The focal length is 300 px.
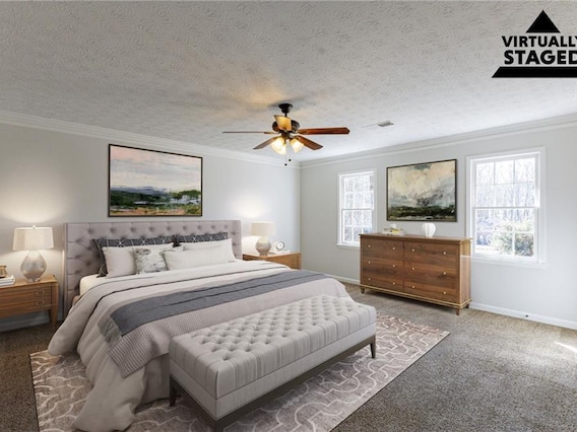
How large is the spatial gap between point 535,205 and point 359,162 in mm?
2770

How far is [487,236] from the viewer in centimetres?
456

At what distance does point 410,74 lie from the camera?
8.70ft

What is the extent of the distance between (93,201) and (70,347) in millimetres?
2047

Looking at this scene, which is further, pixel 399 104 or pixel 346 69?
pixel 399 104

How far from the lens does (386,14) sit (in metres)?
1.85

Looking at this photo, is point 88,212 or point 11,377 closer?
point 11,377

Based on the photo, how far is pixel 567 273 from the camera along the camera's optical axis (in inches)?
152

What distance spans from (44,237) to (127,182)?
1316 mm

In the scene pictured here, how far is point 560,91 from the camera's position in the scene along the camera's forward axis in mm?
3056

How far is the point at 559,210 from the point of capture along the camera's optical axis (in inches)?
154

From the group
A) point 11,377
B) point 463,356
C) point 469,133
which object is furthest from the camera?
point 469,133

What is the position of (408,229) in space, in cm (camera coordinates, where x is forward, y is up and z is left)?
(531, -24, -208)

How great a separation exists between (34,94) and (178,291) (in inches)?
96.5

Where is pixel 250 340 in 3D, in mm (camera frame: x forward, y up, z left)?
(2127, -884, 274)

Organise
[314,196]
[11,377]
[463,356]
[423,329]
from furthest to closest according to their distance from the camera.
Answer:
[314,196]
[423,329]
[463,356]
[11,377]

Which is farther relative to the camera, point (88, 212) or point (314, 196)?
point (314, 196)

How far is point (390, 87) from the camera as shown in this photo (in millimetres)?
2923

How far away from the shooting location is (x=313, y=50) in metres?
2.22

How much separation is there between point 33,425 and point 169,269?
6.56 feet

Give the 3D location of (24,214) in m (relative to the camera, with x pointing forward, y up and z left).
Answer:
(3.56, 0.02, 3.24)

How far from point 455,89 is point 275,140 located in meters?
1.84

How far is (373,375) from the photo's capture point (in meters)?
2.65
